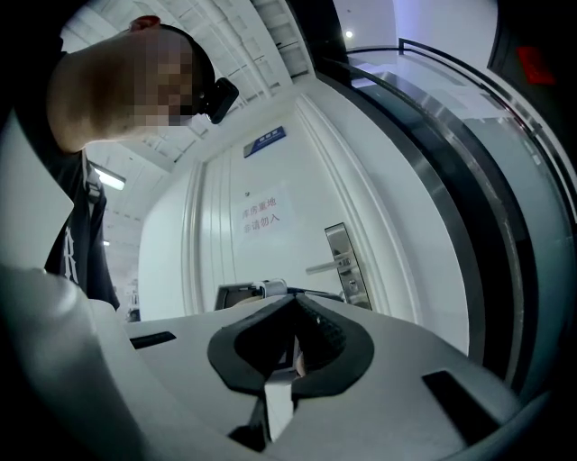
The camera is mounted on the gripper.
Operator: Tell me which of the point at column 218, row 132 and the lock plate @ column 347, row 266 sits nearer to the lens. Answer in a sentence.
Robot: The lock plate @ column 347, row 266 is nearer.
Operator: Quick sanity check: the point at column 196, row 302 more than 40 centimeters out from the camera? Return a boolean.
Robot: True
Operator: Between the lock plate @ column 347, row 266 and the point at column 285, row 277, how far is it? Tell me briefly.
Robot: About 21.9 centimeters apart.
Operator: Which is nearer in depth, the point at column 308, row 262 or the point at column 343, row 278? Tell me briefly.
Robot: Should be the point at column 343, row 278.
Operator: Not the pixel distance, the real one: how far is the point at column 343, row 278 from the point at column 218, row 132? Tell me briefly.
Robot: Close to 145.5 centimeters.
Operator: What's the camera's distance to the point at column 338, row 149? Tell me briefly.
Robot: Approximately 47.4 centimeters.
